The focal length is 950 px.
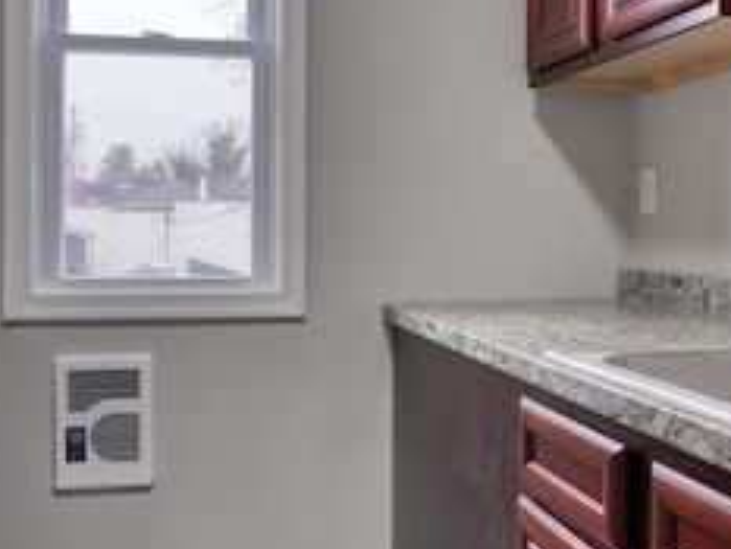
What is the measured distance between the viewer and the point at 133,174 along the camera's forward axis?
2296mm

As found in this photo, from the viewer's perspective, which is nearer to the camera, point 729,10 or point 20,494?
point 729,10

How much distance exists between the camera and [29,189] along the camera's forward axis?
2176 mm

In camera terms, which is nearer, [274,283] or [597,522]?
[597,522]

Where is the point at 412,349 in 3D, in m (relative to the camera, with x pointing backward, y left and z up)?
(-2.21, -0.10, -0.17)

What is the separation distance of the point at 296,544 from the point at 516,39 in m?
1.38

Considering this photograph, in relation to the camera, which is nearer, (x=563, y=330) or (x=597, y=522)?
(x=597, y=522)

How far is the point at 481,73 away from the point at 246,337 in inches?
35.0

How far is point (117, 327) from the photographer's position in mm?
2237

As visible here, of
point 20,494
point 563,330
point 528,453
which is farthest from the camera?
point 20,494

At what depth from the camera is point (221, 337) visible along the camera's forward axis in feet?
7.54

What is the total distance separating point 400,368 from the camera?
2.33 m

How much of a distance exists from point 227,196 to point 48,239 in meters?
0.44

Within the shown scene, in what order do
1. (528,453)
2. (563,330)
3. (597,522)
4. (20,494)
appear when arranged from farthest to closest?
(20,494), (563,330), (528,453), (597,522)

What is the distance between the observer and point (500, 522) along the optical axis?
1.65 m

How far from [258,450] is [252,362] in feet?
0.71

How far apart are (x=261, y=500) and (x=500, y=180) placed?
996 mm

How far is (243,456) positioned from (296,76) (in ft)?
3.07

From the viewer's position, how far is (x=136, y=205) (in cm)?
230

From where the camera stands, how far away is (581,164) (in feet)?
8.13

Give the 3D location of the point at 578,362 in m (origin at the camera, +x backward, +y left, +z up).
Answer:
(-1.38, -0.30, -0.12)

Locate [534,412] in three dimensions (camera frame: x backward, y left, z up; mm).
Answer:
(-1456, -252, -205)

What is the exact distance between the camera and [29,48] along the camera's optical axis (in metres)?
2.16
